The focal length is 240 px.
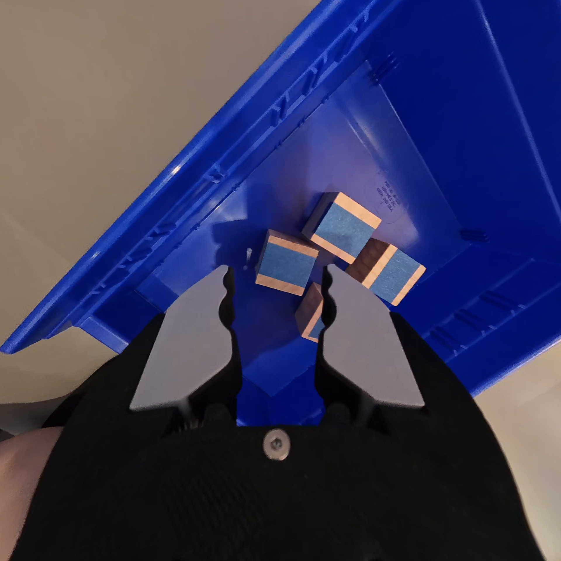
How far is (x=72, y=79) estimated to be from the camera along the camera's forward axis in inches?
6.35

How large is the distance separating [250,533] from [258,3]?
255 millimetres

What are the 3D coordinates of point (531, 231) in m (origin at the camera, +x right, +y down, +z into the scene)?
(0.176, -0.034, 0.165)

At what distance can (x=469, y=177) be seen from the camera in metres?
0.173

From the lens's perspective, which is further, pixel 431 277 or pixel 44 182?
pixel 431 277

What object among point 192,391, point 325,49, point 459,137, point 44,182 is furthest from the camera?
point 44,182

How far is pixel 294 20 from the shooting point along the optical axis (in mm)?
161

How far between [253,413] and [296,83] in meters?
0.256

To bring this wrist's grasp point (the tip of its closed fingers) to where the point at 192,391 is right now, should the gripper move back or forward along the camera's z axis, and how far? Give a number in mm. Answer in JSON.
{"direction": "back", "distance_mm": 81}

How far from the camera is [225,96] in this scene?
17.2 cm

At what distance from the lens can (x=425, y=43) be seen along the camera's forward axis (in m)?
0.132

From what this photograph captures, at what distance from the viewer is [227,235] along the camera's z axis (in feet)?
0.668

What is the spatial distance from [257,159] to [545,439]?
0.608 m

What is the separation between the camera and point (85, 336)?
226 millimetres

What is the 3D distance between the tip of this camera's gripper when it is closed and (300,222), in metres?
0.077

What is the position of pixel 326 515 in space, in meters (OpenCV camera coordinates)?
(0.008, 0.041, 0.041)

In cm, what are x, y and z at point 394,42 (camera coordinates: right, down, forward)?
(7.0, -14.6, 14.5)

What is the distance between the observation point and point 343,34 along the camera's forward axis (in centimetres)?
10.4

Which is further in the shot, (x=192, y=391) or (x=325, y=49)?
(x=325, y=49)

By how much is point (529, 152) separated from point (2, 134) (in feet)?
1.121

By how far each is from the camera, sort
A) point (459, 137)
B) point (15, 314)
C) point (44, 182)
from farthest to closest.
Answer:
1. point (15, 314)
2. point (44, 182)
3. point (459, 137)

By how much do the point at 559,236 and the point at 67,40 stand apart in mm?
345

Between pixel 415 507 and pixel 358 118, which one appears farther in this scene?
pixel 358 118

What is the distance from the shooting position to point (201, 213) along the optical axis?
0.572 ft

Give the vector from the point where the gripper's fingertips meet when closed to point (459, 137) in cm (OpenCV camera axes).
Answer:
(12.1, -8.9, 1.2)

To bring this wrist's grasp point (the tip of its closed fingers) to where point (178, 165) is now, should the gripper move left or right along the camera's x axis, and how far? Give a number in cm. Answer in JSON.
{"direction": "left", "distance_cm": 4.0}

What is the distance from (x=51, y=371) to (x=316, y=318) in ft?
0.883
